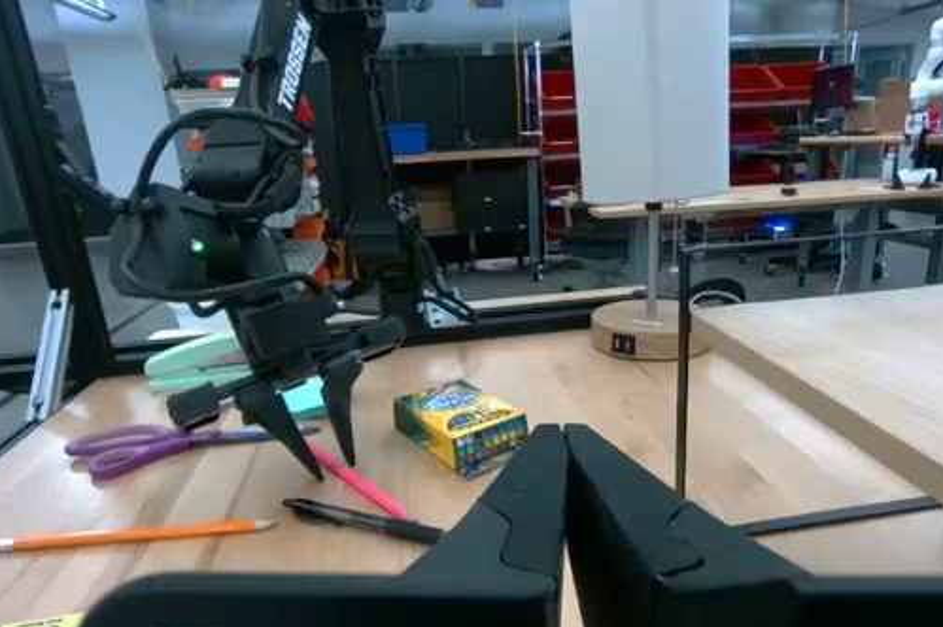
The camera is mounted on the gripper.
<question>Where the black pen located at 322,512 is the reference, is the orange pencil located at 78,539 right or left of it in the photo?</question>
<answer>Left</answer>
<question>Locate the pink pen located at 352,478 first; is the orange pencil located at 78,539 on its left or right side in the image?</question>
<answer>Left</answer>
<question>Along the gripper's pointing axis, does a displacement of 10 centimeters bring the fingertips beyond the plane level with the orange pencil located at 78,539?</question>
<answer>No</answer>
